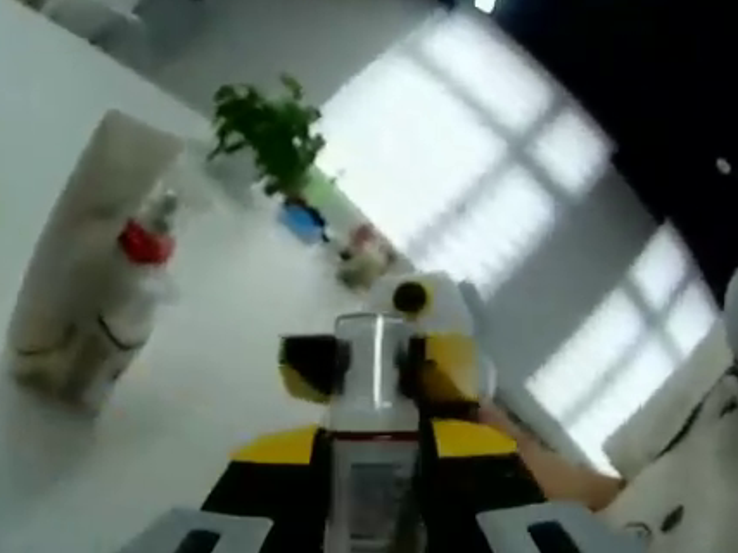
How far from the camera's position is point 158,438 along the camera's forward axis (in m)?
0.23

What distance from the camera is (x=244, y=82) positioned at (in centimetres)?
238.6

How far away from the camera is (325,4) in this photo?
2293mm

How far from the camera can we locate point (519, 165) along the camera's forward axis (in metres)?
2.35

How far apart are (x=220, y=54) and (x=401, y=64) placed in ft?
4.75

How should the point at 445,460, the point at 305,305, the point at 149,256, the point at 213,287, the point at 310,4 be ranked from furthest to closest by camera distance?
1. the point at 310,4
2. the point at 305,305
3. the point at 213,287
4. the point at 149,256
5. the point at 445,460

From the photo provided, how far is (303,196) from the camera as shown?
57.55 inches

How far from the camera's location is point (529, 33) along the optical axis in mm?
2219

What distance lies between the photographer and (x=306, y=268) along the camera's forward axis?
102.6 cm

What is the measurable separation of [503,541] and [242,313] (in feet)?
1.66

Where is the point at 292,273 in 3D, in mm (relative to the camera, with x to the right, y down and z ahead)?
(-181, -5, 865)

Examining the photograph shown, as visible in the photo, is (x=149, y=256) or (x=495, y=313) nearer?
(x=149, y=256)

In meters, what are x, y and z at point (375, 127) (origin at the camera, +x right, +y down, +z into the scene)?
(0.046, -1.026, 2.385)

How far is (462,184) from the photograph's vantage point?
7.842 ft

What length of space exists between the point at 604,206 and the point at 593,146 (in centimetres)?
47.0

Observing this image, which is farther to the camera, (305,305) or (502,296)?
(502,296)

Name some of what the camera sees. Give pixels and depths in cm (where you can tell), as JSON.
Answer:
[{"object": "red-collared bottle", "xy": [147, 249], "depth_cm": 18.2}, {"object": "clear cap", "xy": [374, 368]}, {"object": "tall beige box", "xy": [89, 256], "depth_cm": 14.8}, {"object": "green plant", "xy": [270, 132], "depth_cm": 88.7}]

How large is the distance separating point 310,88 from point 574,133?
1996 mm
